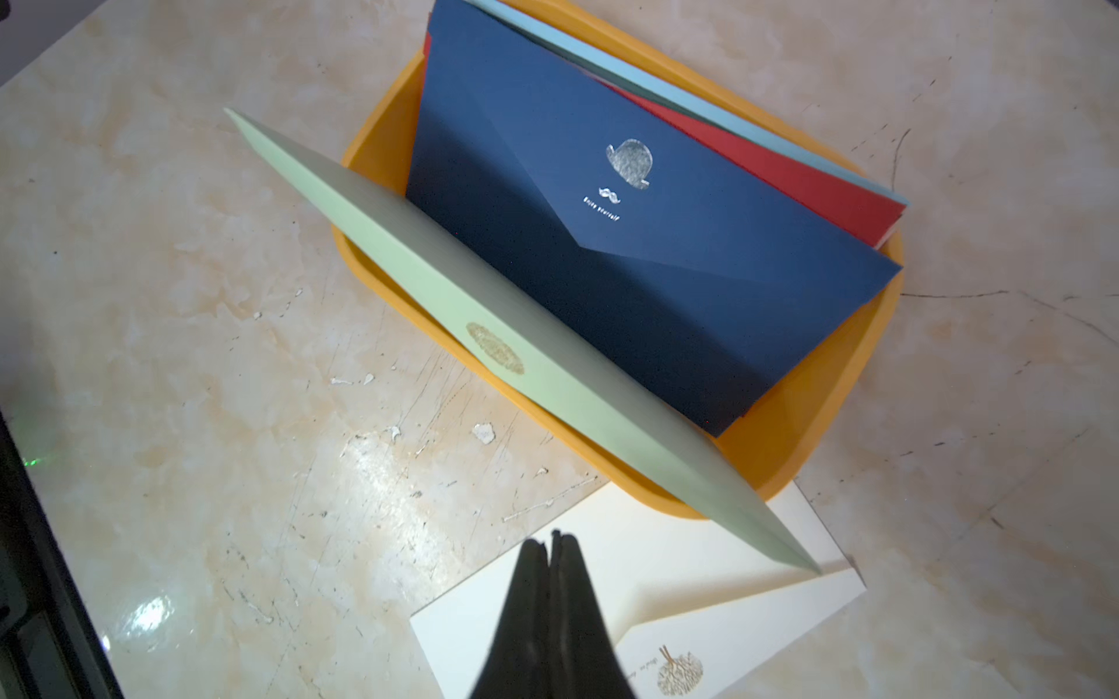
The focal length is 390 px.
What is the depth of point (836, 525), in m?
0.210
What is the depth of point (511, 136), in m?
0.179
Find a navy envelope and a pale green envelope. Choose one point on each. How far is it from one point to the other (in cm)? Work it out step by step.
Navy envelope: at (697, 275), depth: about 17.0 cm
Pale green envelope: at (510, 333), depth: about 11.8 cm
Difference across the image: about 8.0 cm
Depth difference = 17.0 - 11.8 = 5.2 cm
Distance = sqrt(difference across the image^2 + depth difference^2) = sqrt(8.0^2 + 5.2^2) = 9.5 cm
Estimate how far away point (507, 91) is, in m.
0.174
